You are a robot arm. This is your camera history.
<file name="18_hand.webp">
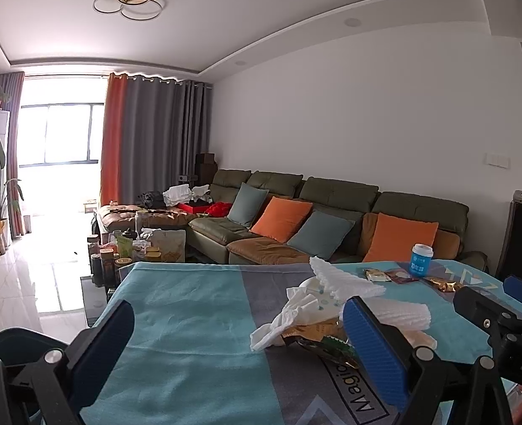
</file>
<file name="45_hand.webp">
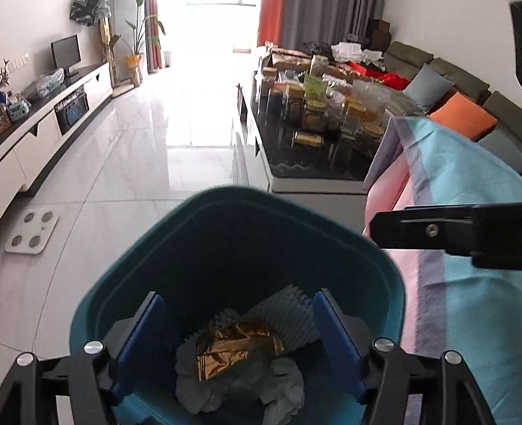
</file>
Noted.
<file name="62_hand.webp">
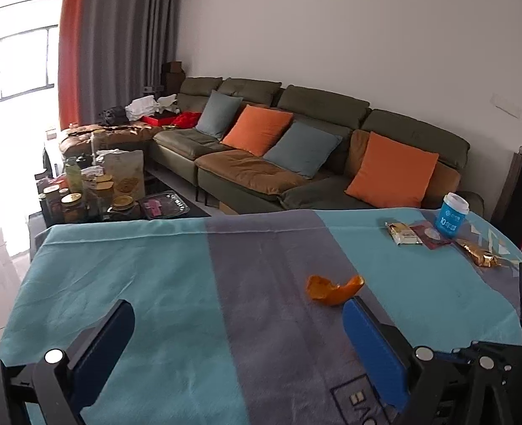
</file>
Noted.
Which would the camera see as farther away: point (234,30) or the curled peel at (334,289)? point (234,30)
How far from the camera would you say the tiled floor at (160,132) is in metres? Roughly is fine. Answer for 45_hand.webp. 1.7
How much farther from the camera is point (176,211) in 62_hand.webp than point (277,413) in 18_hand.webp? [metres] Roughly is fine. 0.7
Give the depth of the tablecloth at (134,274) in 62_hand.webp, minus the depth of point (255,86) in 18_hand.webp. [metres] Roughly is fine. -2.9
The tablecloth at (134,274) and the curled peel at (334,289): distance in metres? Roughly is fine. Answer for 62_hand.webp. 0.2
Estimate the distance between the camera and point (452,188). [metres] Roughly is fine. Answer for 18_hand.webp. 1.4
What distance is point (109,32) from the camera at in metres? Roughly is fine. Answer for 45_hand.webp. 1.9
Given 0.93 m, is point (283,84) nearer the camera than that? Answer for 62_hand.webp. No
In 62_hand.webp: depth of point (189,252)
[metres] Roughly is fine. 0.3
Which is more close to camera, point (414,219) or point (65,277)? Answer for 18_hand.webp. point (414,219)
